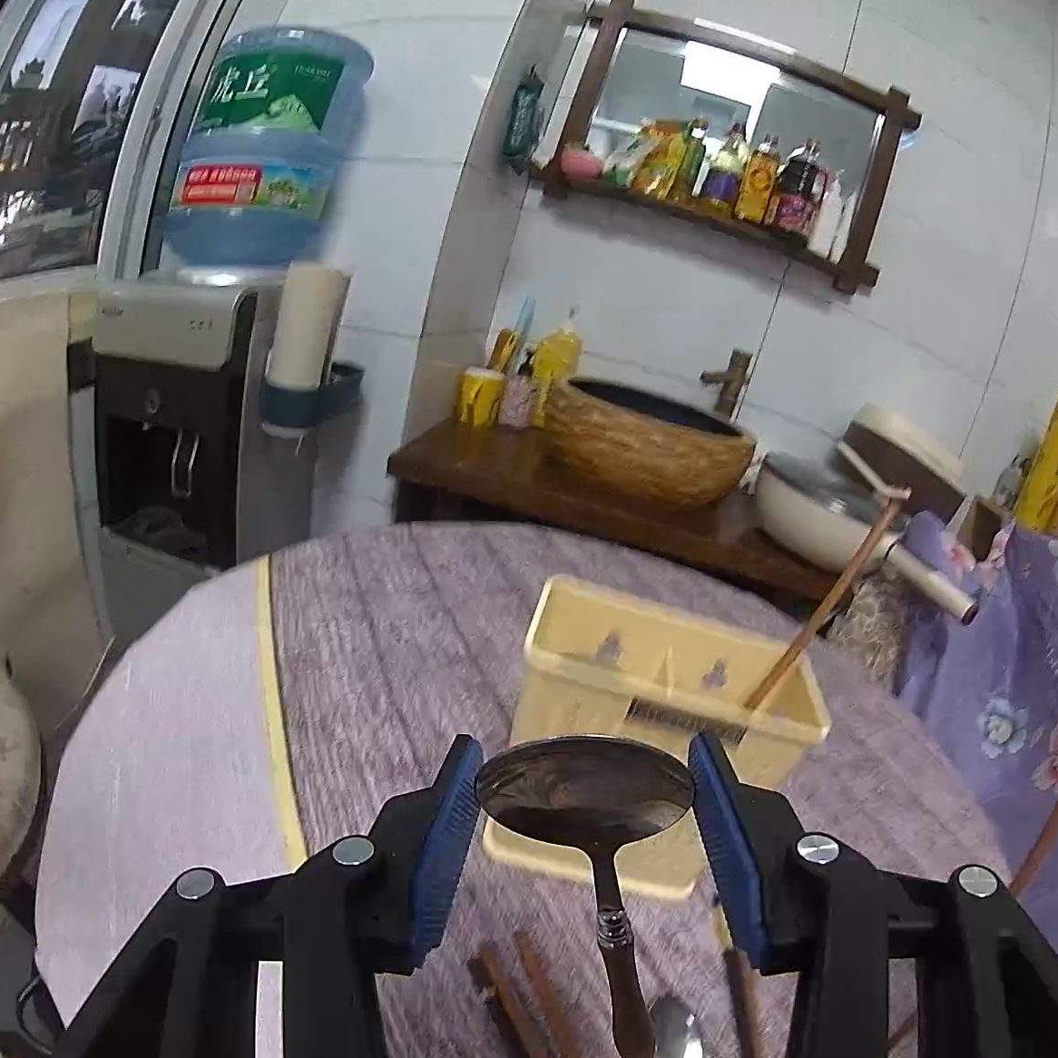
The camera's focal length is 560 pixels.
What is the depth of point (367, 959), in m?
0.06
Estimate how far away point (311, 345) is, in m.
0.60
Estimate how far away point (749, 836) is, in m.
0.08
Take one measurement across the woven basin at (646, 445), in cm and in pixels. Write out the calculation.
True size ≈ 34.1 cm
Edge pixels: (546, 412), (740, 476)
Size in pixels = √((740 − 546)² + (476 − 412)²) = 204 px
